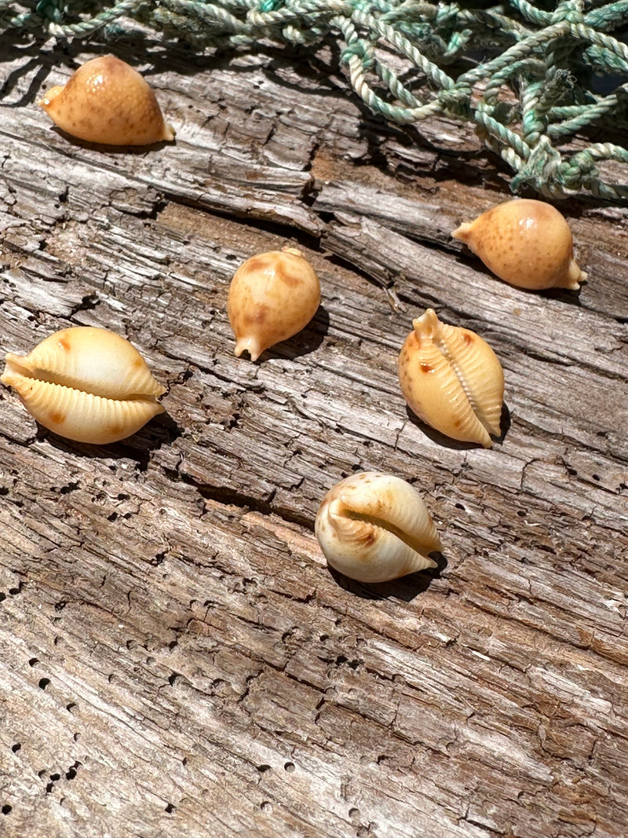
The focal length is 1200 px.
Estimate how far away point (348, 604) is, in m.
0.148
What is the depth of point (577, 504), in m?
0.153
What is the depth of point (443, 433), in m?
0.157
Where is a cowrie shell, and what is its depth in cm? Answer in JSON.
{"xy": [452, 380], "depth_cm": 15.4}
